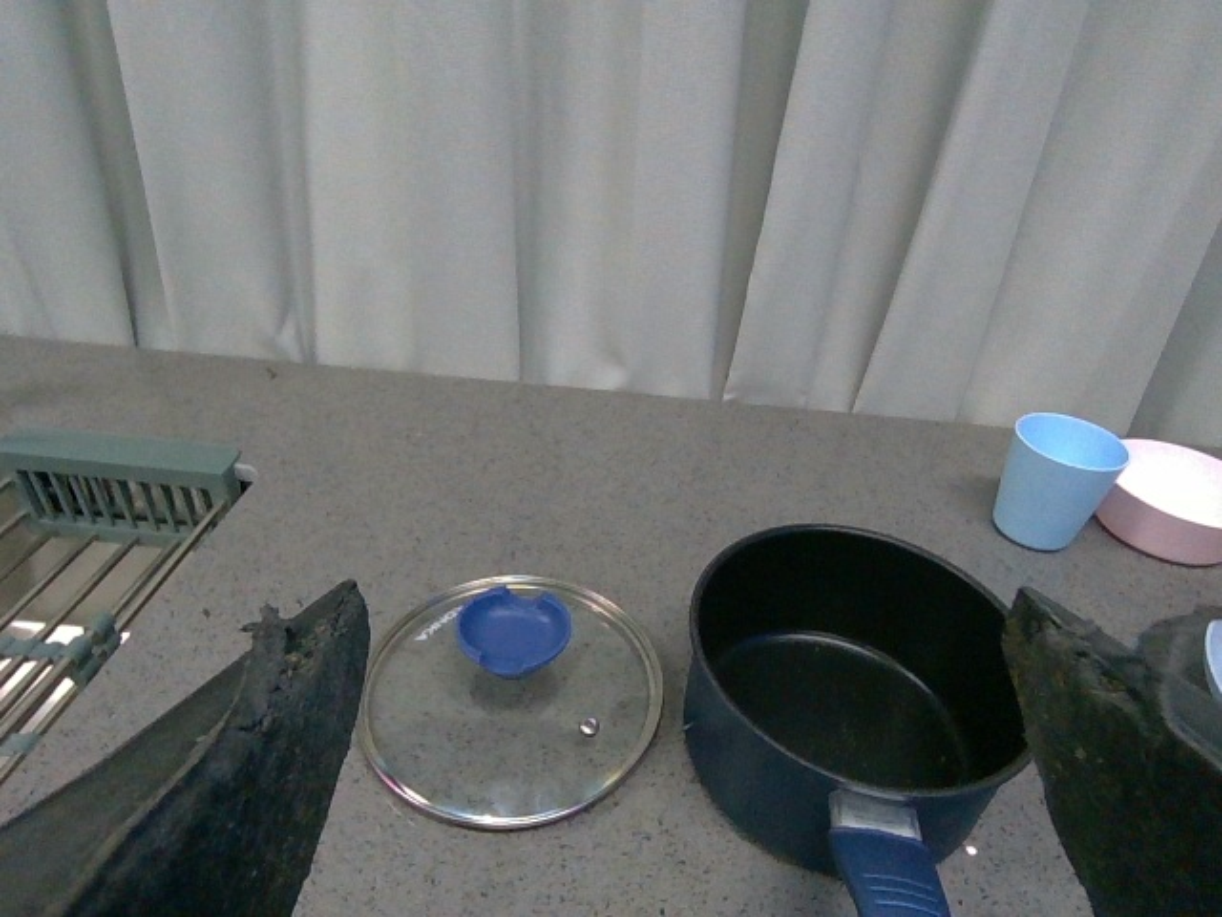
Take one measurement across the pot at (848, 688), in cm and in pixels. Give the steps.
Actual size ≈ 17.2 cm
Opposite edges: (770, 850), (923, 553)
Apparent size = √((923 - 770)² + (850 - 553)²) = 334 px
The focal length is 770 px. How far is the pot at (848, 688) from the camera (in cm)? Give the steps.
Distance from the camera = focal length × actual size / apparent size = 770 × 17.2 / 334 = 39.7 cm
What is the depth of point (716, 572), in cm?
40.5
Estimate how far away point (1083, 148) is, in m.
0.595
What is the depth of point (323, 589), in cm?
49.3
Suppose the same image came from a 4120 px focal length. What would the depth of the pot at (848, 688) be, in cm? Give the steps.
Distance from the camera = focal length × actual size / apparent size = 4120 × 17.2 / 334 = 212.2 cm
